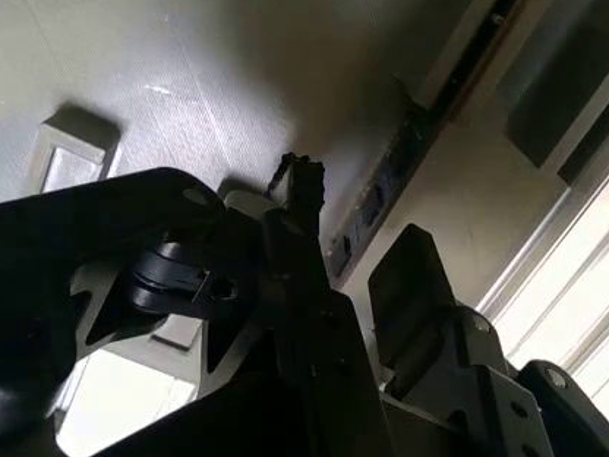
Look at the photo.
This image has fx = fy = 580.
Estimate depth: the point at (255, 173). Measure in metres.
=> About 0.164 m.
How far does the point at (524, 402) lie from the point of view of this shot in metres?
=> About 0.089 m.
Is the point at (589, 339) less than 0.3 m out from the lens?
=> Yes.
distance camera the point at (183, 49)
Measure in metres.
=> About 0.149 m.
I'd like the distance from the camera to the point at (133, 40). Measure in metres.
=> About 0.148 m.
